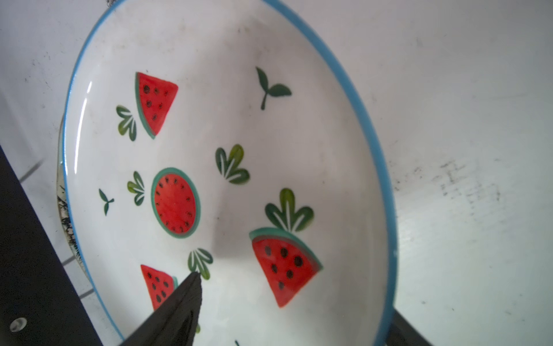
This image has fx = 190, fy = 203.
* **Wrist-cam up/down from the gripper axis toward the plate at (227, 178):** up
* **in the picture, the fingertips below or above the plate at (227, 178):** below
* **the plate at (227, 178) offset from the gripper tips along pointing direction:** 3.8 centimetres
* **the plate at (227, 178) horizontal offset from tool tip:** 2.7 centimetres left
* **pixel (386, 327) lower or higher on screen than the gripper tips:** lower
